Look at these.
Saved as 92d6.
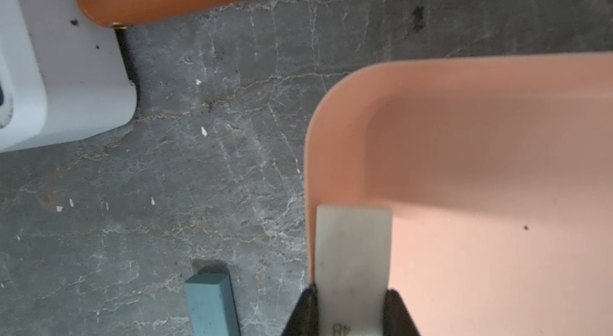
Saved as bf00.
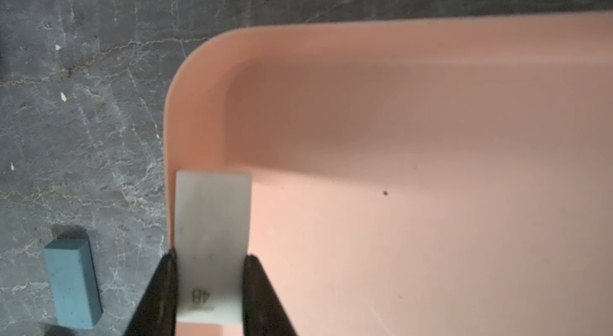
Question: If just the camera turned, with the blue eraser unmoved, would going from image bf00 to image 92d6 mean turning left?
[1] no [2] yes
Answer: [2] yes

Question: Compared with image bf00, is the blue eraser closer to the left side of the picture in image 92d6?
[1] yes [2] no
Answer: [2] no

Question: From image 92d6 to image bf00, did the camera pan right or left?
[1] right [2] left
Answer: [1] right

